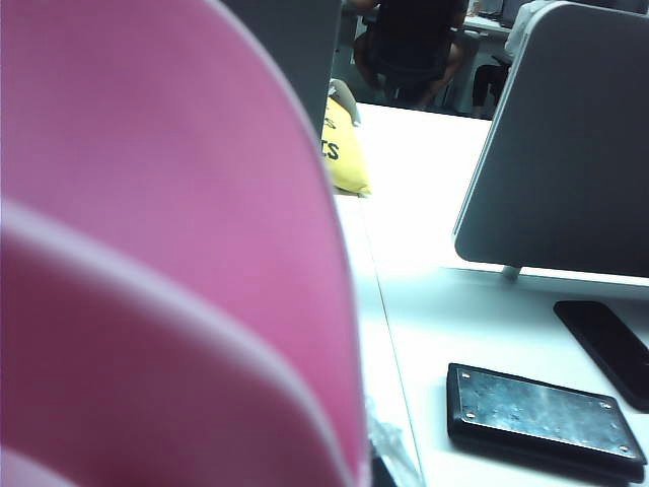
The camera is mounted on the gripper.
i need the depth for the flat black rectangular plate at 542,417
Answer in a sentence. The estimated depth of the flat black rectangular plate at 542,417 from the camera is 422mm.
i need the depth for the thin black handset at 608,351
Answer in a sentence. The estimated depth of the thin black handset at 608,351 from the camera is 535mm.
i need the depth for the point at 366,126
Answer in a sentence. The estimated depth of the point at 366,126 from the camera is 1080mm.
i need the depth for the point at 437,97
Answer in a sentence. The estimated depth of the point at 437,97 from the camera is 3314mm.
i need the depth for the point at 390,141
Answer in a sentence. The estimated depth of the point at 390,141 from the camera is 1026mm.
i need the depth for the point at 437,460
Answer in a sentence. The estimated depth of the point at 437,460 from the camera is 401mm.
